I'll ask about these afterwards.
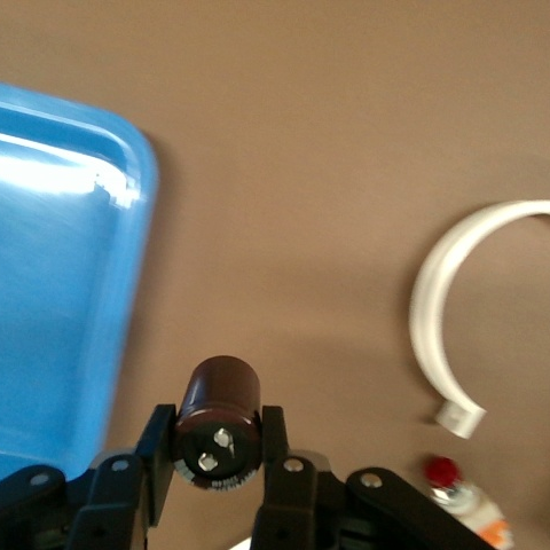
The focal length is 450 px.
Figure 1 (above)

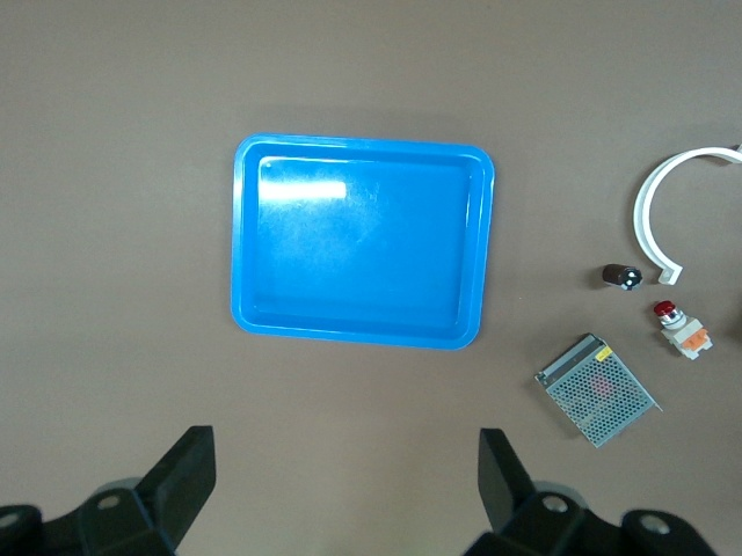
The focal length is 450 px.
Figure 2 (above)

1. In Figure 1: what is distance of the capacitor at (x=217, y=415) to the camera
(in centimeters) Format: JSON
{"value_cm": 14.1}
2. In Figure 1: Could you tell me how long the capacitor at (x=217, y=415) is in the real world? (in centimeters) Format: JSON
{"value_cm": 5.0}
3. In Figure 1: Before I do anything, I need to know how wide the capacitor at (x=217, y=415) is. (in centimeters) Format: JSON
{"value_cm": 2.7}
